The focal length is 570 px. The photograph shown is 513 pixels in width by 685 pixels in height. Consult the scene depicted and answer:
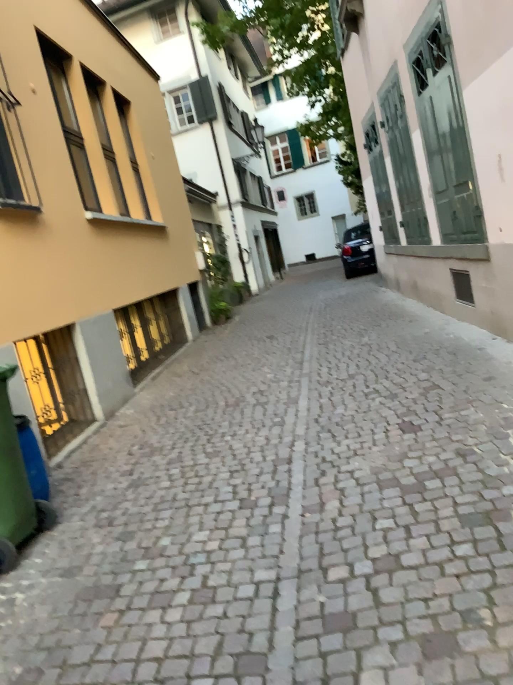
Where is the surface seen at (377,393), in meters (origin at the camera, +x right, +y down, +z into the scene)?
(0.97, 0.47, 4.57)

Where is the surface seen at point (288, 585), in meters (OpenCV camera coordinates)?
(0.14, 1.02, 2.31)

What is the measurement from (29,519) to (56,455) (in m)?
1.67

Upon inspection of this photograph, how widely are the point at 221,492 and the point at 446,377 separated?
2.16m

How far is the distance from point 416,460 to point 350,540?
808 millimetres

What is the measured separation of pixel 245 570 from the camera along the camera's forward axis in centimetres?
249

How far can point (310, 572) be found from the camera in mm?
2371

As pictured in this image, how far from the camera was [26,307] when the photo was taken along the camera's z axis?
4.61 metres

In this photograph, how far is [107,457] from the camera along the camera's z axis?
14.5ft

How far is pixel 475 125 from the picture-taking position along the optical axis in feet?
14.8

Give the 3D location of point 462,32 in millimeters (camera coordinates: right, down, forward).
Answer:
(1520, -2221, 4188)

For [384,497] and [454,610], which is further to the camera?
[384,497]

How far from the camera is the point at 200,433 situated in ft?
14.9

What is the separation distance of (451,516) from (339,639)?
83 centimetres

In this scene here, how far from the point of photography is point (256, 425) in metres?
4.49

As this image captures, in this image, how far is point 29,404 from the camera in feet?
13.1

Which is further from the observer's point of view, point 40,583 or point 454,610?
point 40,583

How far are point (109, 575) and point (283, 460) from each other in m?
1.36

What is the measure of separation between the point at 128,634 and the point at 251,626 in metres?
0.49

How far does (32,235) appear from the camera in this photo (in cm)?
480
